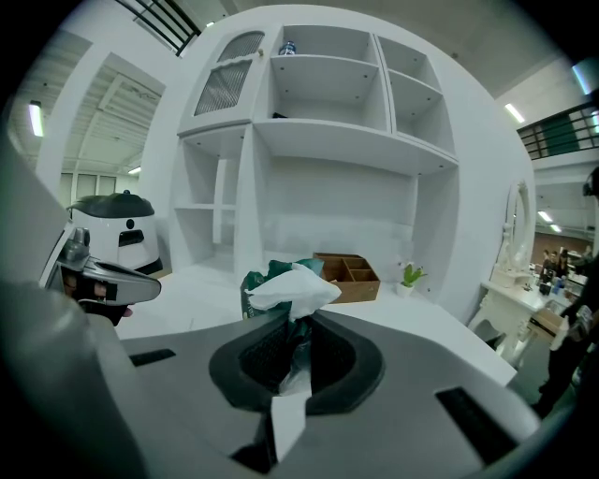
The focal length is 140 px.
Would you say the spot at (x=401, y=149) lies more than 0.21 meters from where the camera is?
Answer: Yes.
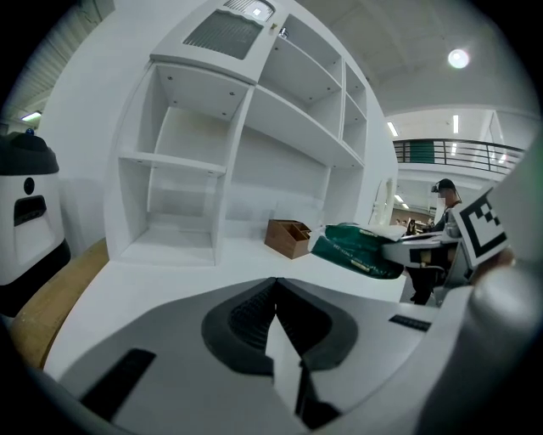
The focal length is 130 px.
Would you say the spot at (x=299, y=244) lies more than 0.96 meters from where the camera is?
Answer: No.
